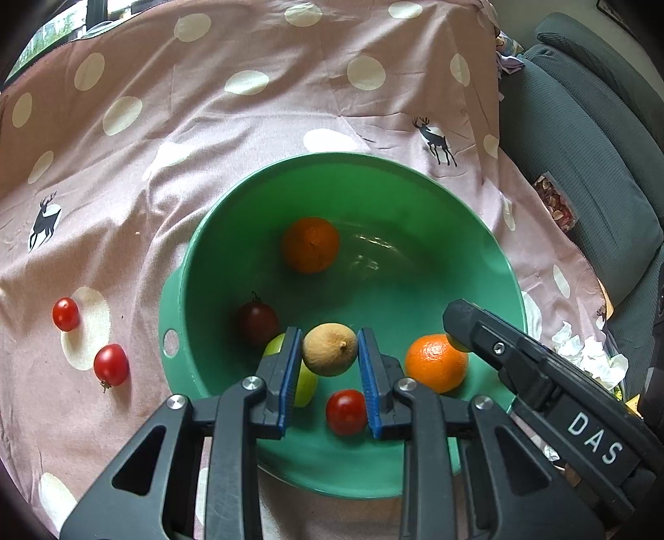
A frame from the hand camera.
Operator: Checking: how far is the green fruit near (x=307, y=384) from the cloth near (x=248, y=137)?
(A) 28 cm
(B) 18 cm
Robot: A
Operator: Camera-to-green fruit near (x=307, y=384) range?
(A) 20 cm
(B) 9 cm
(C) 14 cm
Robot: C
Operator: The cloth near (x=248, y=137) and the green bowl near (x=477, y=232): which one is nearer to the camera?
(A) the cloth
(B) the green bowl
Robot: B
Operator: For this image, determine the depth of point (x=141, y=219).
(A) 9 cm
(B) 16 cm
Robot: B
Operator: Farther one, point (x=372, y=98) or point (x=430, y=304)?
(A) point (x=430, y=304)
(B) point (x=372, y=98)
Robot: B
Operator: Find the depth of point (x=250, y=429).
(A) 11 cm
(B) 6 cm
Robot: B
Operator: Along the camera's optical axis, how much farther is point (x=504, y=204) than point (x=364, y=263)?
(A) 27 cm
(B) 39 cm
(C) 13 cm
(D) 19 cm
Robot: C
